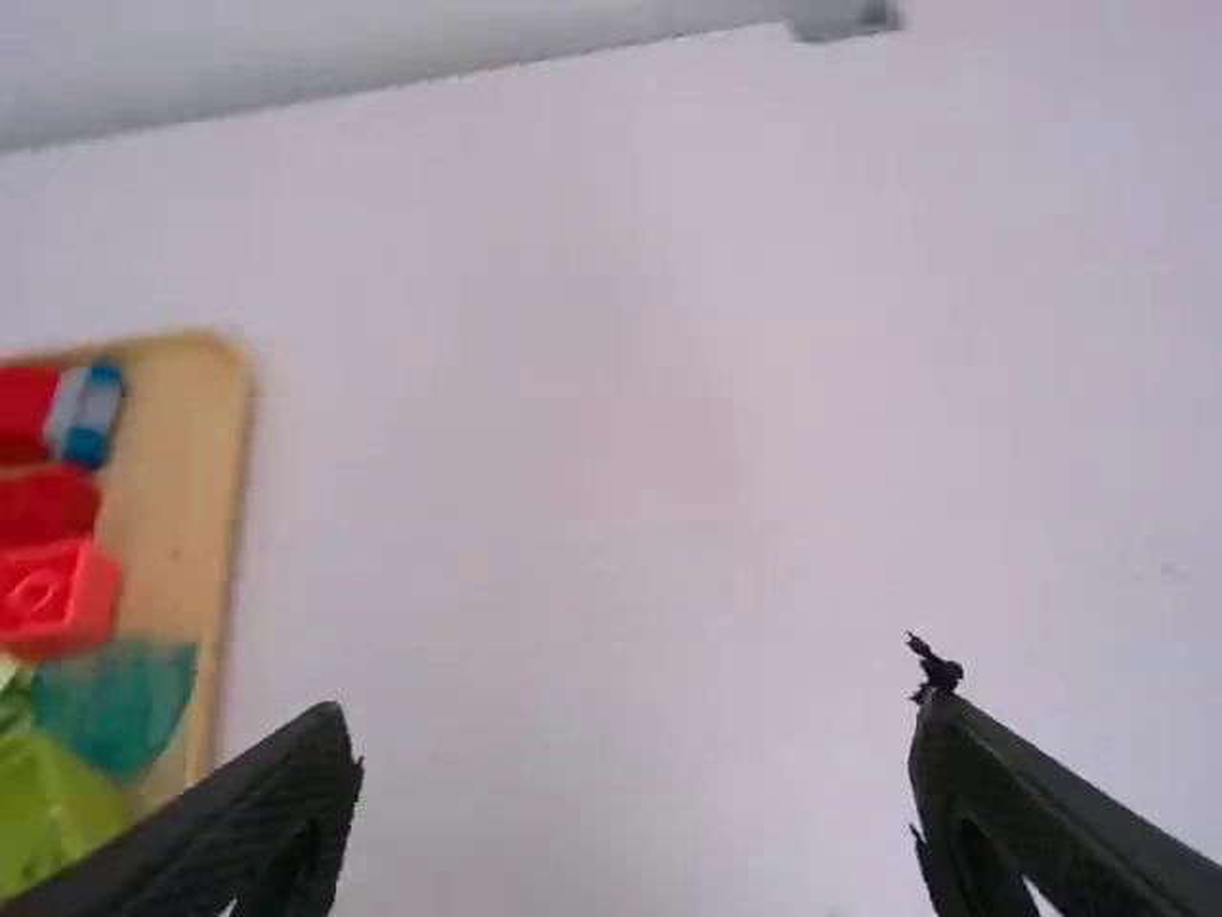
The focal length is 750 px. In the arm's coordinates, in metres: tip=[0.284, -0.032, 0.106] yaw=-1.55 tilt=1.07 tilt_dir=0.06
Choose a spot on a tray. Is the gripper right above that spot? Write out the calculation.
Tray: pixel (172, 476)
Where the gripper would land: (666, 877)
Gap right in the image ≈ -0.189 m
Gap up in the image ≈ 0.140 m
Image right, in the arm's axes = (cos(yaw), sin(yaw)) = (cos(-1.55), sin(-1.55)) = (0.021, -1.000)
Image up, in the arm's axes = (-sin(yaw), cos(yaw)) = (1.000, 0.021)
Move = gap right × image right + gap up × image up = -0.189 × (0.021, -1.000) + 0.140 × (1.000, 0.021) = (0.136, 0.192) m
Goal = tip + move = (0.284, -0.032) + (0.136, 0.192) = (0.420, 0.160) m
Length of the move = √(0.136² + 0.192²) = 0.235 m
Lined up (within 0.02 m)? 0.235 ≥ 0.02, so no
